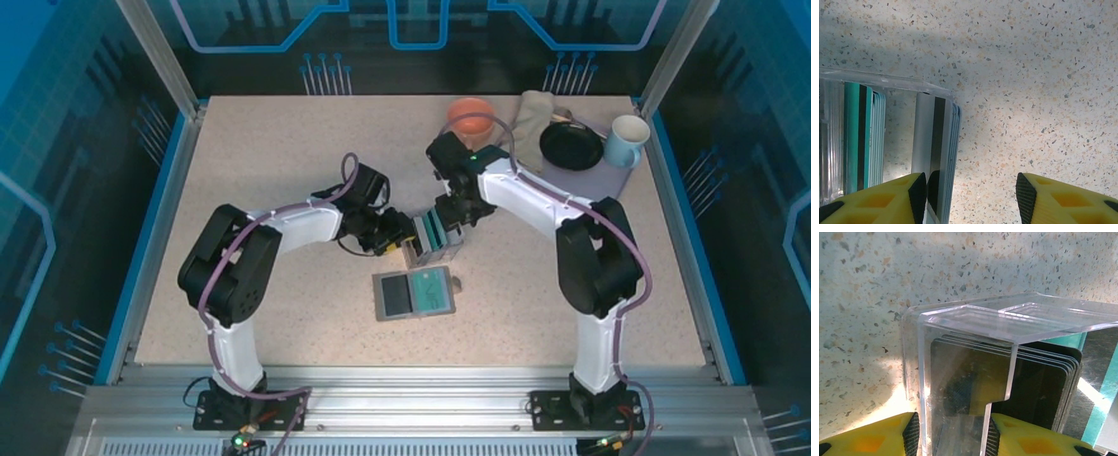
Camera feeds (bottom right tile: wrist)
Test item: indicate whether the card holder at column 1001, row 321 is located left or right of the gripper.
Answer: For the card holder at column 1001, row 321, it's right.
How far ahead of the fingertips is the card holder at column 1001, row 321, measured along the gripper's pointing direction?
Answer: Roughly 16 mm.
